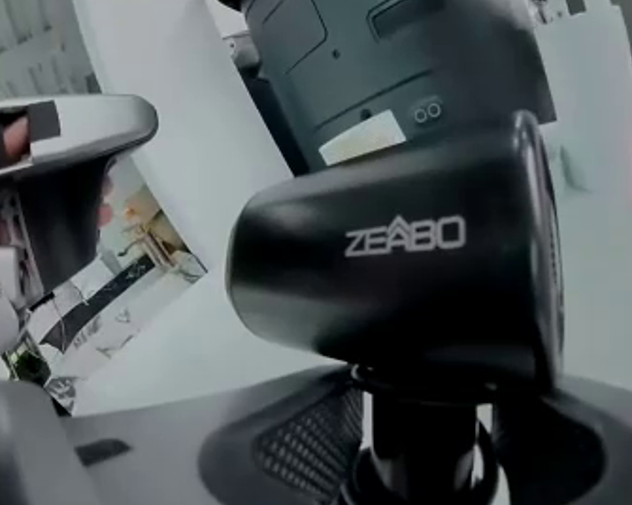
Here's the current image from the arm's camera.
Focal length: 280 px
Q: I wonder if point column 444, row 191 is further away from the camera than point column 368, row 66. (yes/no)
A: No.
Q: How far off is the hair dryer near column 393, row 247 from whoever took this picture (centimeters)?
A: 8.1 cm.
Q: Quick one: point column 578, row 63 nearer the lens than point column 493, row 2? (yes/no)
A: Yes.
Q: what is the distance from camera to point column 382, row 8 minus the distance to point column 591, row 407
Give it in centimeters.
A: 29.1 cm.
